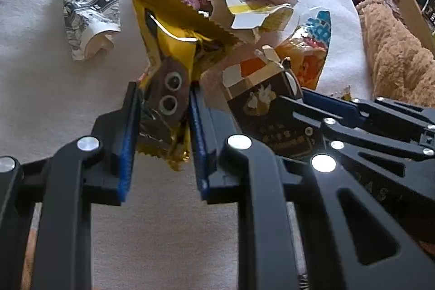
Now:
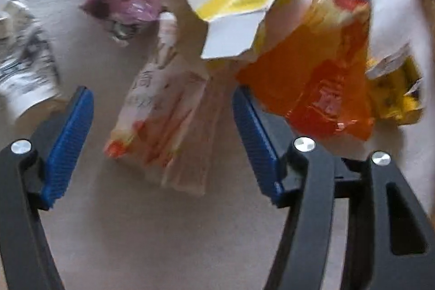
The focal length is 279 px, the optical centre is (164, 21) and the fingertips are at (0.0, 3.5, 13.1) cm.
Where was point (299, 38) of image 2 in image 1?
[277, 53]
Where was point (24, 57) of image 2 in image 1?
[96, 3]
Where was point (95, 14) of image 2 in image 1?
out of view
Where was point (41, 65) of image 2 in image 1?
[111, 12]
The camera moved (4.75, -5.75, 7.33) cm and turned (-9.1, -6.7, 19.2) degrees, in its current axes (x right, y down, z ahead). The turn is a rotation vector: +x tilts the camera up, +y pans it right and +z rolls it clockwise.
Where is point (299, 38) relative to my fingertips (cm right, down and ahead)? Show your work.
In image 1: (277, 53)
Lens distortion: large, but it has little effect on this depth
Without the rotation = (277, 53) rotated by (9.1, 6.7, -19.2) degrees = (314, -37)
Parallax in y = -37 - 38 = -75 px
Pixels from centre = -37 - 21 = -58 px
Depth = (focal length * move down - pixels from centre * move ahead) / parallax = (279 * (-5.75) - (-58) * 7.33) / (-75) = (-1604.25 - (-425.14)) / (-75) = -1179.11 / (-75) = 15.7 cm
Right of the camera ≈ 8.3 cm
Down from the camera ≈ 1.1 cm
From the fingertips = (right, down, depth) - fingertips = (8.3, 1.1, 15.7) - (0.0, 3.5, 13.1) = (8.3, -2.4, 2.6) cm
If I closed now, would that point be between the fingertips? no
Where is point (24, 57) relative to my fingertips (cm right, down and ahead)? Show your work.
In image 1: (96, 3)
Lens distortion: too large to triangulate
Estimated depth ≈ 15.2 cm
Right of the camera ≈ -8.4 cm
Down from the camera ≈ 2.2 cm
From the fingertips = (right, down, depth) - fingertips = (-8.4, 2.2, 15.2) - (0.0, 3.5, 13.1) = (-8.4, -1.3, 2.1) cm
If I closed now, would that point be between the fingertips? no
